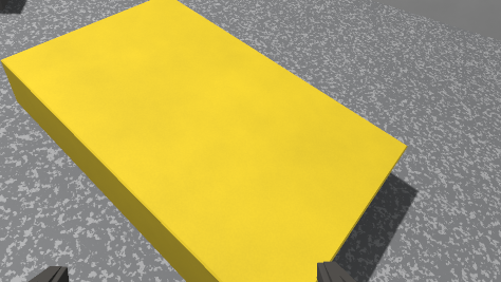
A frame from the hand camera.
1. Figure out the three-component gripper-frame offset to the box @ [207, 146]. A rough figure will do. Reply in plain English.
Estimate: 0 millimetres to the right, 15 millimetres up and 76 millimetres forward.
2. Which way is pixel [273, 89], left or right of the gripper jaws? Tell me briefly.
right
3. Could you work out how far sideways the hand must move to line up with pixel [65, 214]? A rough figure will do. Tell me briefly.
74 millimetres to the left or so.
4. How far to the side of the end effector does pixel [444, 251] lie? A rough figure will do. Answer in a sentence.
That's 132 millimetres to the right.
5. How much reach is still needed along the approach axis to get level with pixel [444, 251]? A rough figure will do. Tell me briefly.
About 79 millimetres along the axis.
